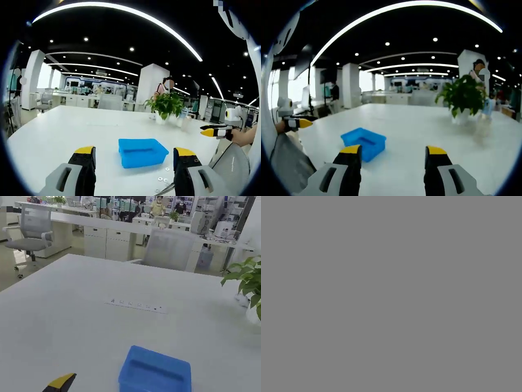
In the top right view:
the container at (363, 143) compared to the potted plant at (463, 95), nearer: The container.
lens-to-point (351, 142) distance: 30.8 centimeters.
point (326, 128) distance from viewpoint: 38.8 centimeters.
